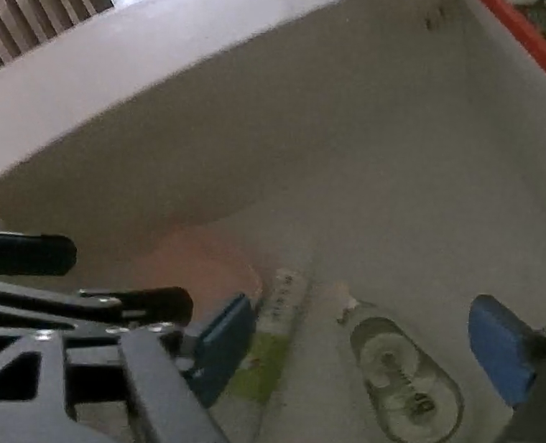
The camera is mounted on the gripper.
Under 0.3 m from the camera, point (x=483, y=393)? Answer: yes
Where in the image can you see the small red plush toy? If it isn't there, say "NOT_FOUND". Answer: NOT_FOUND
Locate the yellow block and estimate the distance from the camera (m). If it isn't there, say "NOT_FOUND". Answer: NOT_FOUND
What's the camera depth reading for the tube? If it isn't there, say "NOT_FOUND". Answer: 0.250 m
